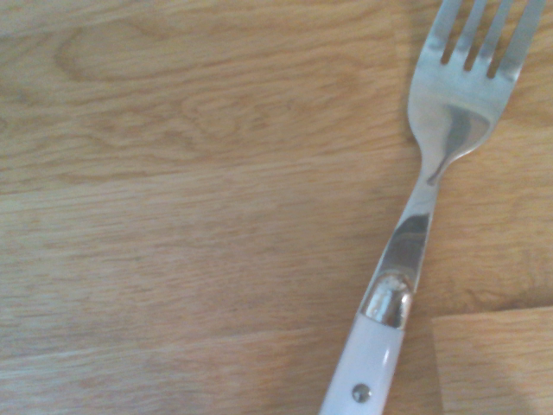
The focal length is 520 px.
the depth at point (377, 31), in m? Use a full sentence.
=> Point (377, 31) appears at a camera distance of 0.165 meters.
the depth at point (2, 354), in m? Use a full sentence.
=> Point (2, 354) appears at a camera distance of 0.172 meters.
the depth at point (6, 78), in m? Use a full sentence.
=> Point (6, 78) appears at a camera distance of 0.177 meters.
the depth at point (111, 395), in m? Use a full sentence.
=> Point (111, 395) appears at a camera distance of 0.168 meters.
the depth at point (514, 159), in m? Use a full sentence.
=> Point (514, 159) appears at a camera distance of 0.158 meters.
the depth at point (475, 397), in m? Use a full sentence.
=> Point (475, 397) appears at a camera distance of 0.155 meters.
